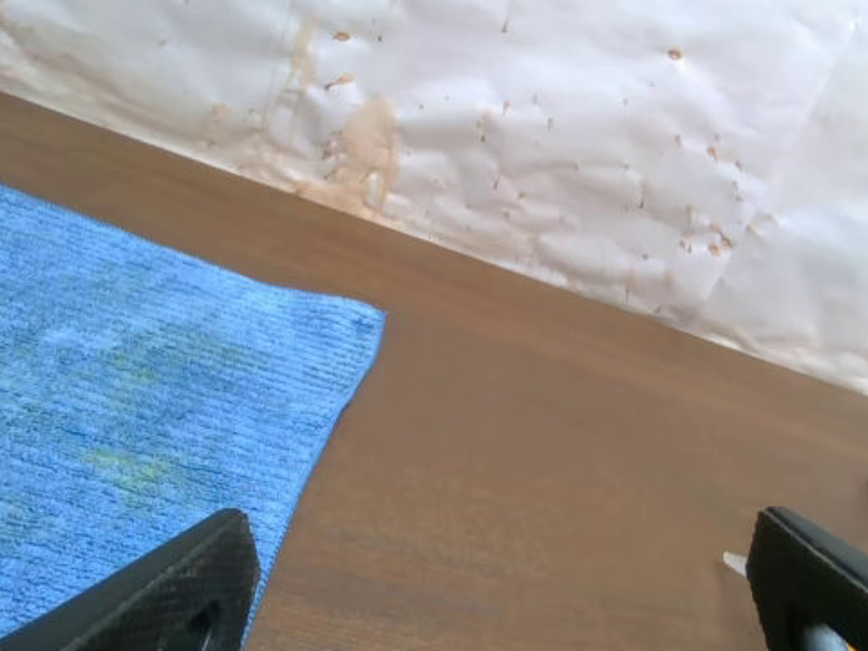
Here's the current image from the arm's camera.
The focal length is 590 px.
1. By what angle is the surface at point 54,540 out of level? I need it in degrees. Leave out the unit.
0
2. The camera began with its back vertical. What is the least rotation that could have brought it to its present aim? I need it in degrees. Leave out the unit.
31
